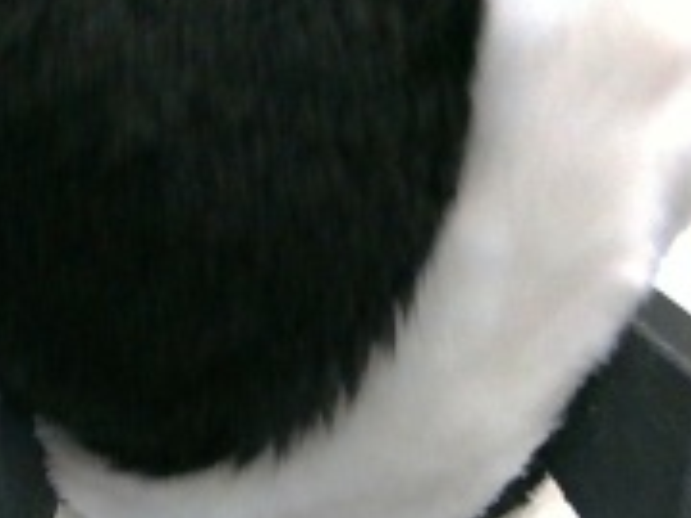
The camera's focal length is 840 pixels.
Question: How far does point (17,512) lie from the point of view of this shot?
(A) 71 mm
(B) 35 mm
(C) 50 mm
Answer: (A) 71 mm

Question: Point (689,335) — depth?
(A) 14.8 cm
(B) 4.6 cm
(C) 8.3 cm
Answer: (C) 8.3 cm

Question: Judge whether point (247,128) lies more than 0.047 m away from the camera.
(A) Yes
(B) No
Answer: (A) Yes

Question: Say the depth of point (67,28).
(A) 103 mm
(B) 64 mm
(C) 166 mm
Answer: (B) 64 mm

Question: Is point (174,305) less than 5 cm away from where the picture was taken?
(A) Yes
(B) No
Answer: (B) No

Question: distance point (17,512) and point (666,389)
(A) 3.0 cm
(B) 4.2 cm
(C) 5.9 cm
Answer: (C) 5.9 cm

